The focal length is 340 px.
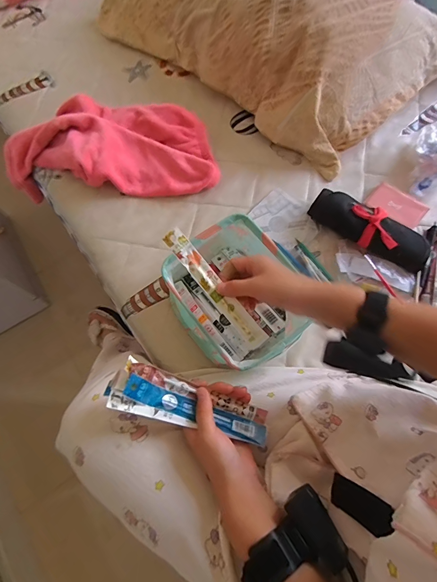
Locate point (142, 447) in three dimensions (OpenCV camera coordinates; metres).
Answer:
(-0.084, 0.173, 0.379)

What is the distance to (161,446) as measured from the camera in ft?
1.26

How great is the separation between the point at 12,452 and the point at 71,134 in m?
0.83

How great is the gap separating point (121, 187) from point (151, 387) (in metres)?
0.44

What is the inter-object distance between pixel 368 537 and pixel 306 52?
0.73 m

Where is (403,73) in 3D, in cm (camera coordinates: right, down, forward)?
(35.9, -42.3, 66.6)

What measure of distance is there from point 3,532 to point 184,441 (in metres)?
0.72

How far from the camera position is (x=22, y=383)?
115.2cm

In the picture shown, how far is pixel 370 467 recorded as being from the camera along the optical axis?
376mm

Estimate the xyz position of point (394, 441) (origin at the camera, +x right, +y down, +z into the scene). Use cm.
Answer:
(19.6, 16.8, 38.3)

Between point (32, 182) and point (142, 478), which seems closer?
point (142, 478)

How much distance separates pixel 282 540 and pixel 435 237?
21.79 inches

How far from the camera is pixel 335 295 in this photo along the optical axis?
1.194ft

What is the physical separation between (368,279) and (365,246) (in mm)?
57

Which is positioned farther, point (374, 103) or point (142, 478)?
point (374, 103)

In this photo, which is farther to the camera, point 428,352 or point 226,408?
point 226,408

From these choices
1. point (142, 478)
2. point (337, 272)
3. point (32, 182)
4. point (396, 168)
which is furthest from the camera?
point (32, 182)

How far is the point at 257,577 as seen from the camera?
31.4 cm

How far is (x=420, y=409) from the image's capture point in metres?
0.40

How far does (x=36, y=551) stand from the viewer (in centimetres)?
83.8

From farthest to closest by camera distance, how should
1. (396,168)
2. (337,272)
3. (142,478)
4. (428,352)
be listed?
(396,168) > (337,272) > (142,478) > (428,352)

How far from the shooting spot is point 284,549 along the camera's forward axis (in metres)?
0.32

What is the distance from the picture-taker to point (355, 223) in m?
0.60
